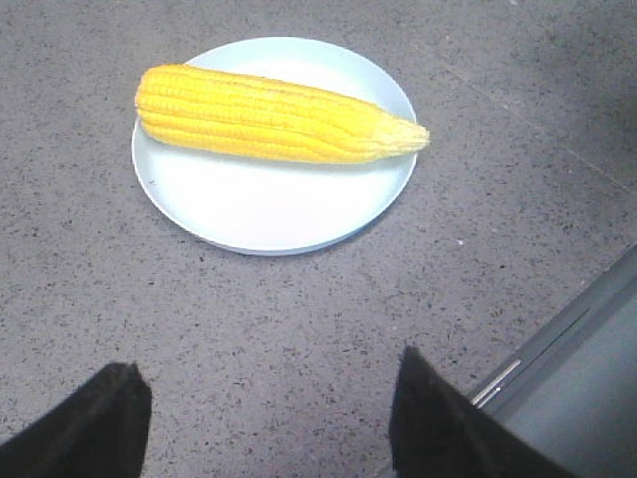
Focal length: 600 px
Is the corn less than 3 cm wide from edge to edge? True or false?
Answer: False
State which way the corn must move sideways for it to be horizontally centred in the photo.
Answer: Right
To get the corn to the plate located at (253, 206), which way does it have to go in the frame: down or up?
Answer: Down
